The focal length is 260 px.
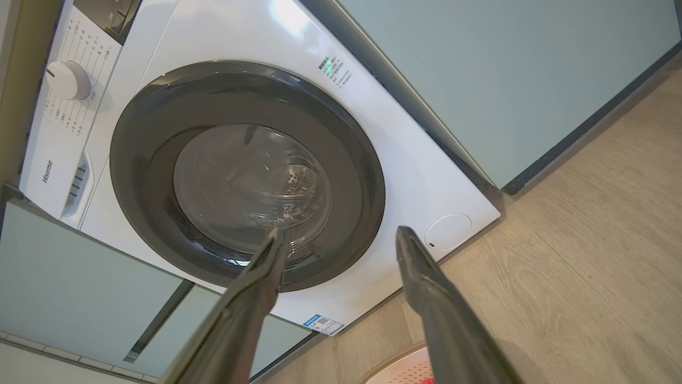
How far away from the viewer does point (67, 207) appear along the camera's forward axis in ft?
1.641

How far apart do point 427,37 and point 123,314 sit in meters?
0.957

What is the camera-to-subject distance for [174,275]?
619 mm

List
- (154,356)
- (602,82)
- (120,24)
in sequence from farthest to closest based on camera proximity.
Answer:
(154,356) → (602,82) → (120,24)

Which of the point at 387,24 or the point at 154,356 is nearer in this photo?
the point at 387,24

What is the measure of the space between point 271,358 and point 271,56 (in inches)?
35.83

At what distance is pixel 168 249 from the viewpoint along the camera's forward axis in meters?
0.536

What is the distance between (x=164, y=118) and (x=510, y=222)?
734 mm

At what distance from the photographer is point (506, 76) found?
0.458m

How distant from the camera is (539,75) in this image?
46.2 centimetres

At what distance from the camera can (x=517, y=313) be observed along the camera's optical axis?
49.4cm

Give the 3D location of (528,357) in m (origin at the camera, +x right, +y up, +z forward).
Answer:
(0.334, -0.293, 0.444)

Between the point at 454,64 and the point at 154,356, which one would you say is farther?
the point at 154,356

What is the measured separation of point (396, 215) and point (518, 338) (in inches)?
12.50

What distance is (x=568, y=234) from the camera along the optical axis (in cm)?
50.1

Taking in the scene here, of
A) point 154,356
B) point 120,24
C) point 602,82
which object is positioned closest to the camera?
point 120,24

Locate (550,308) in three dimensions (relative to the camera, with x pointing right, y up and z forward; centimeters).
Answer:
(38.2, -21.2, 45.8)

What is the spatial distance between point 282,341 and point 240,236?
1.428 ft

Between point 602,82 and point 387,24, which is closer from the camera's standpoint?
point 387,24

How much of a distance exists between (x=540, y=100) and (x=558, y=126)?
8.2 cm

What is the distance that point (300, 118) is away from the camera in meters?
0.423

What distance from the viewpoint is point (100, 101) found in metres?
0.413

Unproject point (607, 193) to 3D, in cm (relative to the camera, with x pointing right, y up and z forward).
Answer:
(52.3, -0.5, 48.6)
